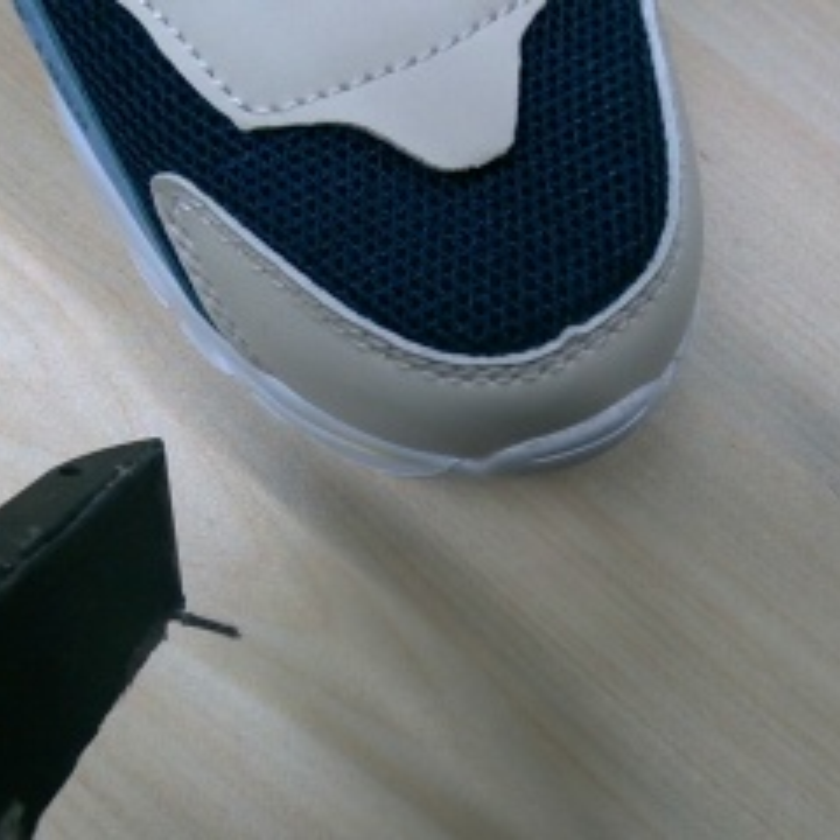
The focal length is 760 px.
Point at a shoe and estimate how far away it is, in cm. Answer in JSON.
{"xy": [393, 173], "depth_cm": 9.2}
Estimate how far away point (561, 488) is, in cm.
13.7
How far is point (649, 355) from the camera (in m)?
0.098
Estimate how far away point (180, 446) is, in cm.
13.7
